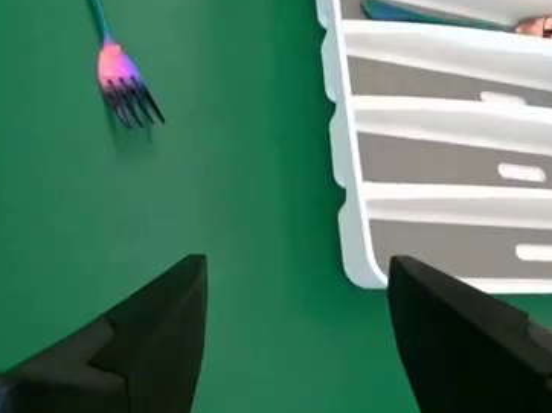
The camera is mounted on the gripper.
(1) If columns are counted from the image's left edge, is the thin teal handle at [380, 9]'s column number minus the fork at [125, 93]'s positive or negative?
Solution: positive
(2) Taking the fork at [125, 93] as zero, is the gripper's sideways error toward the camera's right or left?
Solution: right
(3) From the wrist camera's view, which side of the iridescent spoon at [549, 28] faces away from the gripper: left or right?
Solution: right
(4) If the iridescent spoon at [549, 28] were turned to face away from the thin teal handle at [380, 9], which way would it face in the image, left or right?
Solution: right
